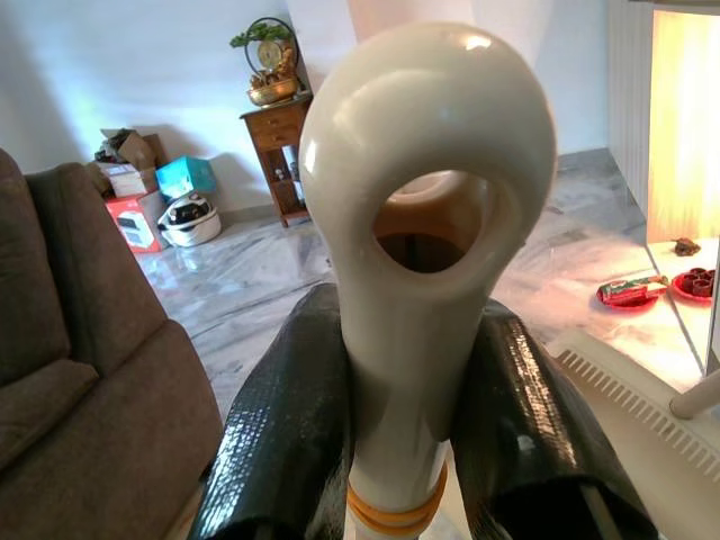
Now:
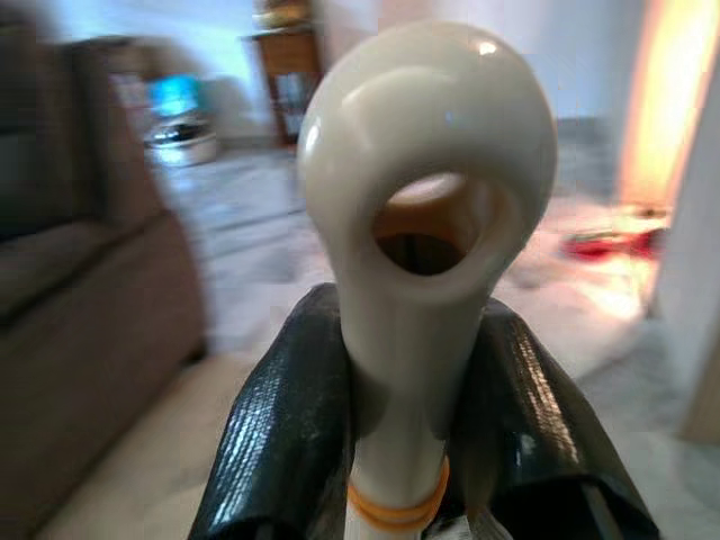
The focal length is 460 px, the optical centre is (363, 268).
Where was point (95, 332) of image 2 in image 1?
[89, 480]
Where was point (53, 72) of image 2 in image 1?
[27, 206]
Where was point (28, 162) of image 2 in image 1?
[4, 306]
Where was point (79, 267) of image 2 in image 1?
[66, 410]
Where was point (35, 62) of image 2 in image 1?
[7, 200]
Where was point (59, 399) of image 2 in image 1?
out of view
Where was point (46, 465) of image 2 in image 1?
out of view
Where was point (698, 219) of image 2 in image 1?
out of view
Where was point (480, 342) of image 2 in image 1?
on the gripper
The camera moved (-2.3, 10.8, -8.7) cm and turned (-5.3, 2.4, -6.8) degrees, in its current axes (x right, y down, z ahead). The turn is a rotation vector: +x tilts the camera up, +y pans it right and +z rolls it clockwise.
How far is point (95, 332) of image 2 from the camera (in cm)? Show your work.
In image 1: (89, 480)
Lens distortion: small
Without the rotation = (89, 480) rotated by (5.3, -2.4, 6.8) degrees = (52, 401)
Disparity in y = 401 - 332 = 69 px
Pixels from centre = 401 - 268 = 133 px
Depth = (focal length * move down - pixels from centre * move ahead) / disparity = (460 * 10.8 - 133 * (-8.7)) / 69 = (4968 - (-1157.1)) / 69 = 6125.1 / 69 = 88.8 cm
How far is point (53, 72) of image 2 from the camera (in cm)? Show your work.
In image 1: (27, 206)
Lens distortion: small
Without the rotation = (27, 206) rotated by (5.3, -2.4, 6.8) degrees = (2, 116)
Disparity in x = 2 - 53 = -51 px
Pixels from centre = 2 - 363 = -361 px
Depth = (focal length * move right - pixels from centre * move ahead) / disparity = (460 * (-2.3) - (-361) * (-8.7)) / (-51) = (-1058 - 3140.7) / (-51) = -4198.7 / (-51) = 82.3 cm
